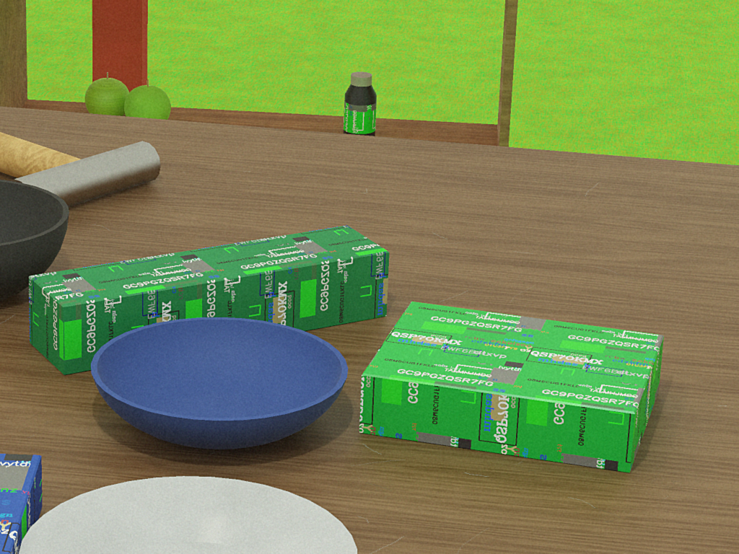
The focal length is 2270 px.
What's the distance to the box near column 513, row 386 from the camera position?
111.1 cm.
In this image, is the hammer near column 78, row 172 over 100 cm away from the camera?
Yes.
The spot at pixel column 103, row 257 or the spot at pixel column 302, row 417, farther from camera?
The spot at pixel column 103, row 257.
